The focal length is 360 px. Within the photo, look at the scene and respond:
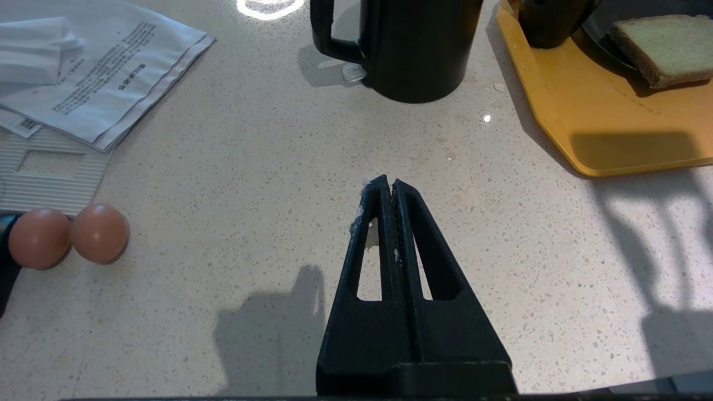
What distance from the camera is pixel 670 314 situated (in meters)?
0.337

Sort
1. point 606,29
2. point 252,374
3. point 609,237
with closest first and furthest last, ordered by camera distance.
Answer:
point 252,374 < point 609,237 < point 606,29

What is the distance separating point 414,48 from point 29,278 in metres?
0.458

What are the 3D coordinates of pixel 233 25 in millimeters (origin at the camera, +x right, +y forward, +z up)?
(-177, 504, 252)

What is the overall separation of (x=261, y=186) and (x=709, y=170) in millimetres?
504

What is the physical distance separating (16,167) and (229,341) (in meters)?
0.343

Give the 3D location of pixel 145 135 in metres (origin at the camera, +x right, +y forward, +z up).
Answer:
(-0.257, 0.430, 0.083)

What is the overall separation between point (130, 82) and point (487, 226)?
47.7cm

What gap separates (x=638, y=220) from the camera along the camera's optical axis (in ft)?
1.230

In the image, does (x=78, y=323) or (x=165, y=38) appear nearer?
(x=78, y=323)

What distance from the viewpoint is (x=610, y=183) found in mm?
394

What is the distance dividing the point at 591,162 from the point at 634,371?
0.722 ft

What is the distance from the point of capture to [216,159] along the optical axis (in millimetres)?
413

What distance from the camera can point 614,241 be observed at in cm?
36.6

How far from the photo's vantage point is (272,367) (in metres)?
0.323

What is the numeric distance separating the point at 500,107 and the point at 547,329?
0.852ft

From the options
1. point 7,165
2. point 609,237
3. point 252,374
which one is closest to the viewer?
point 252,374

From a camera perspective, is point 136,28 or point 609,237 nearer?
point 609,237

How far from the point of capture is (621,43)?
45.5cm

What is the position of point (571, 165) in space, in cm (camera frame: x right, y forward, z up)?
(23.6, 39.2, 4.2)

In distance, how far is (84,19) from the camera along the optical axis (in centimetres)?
51.7

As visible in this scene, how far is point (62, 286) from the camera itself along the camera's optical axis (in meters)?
0.356

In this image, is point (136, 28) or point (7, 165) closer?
point (7, 165)
